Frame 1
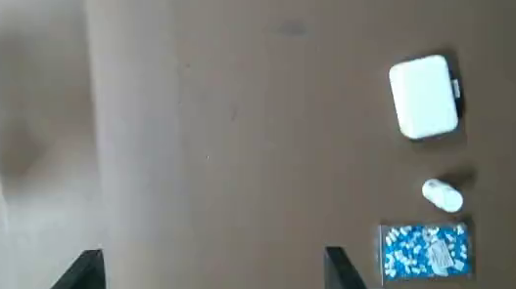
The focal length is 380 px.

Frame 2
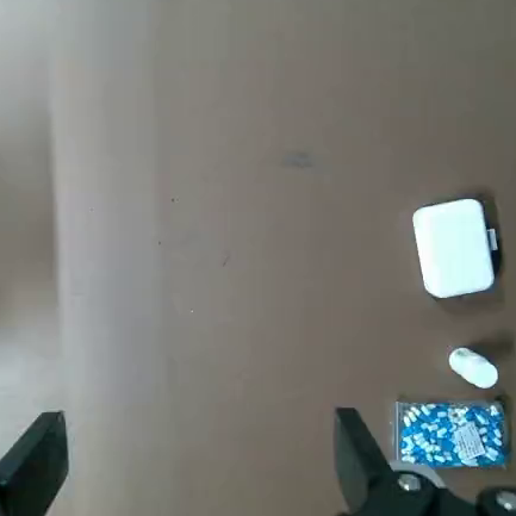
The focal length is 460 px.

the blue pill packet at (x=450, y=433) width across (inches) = 3.2
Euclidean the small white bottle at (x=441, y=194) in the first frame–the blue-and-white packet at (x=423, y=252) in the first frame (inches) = 4.1
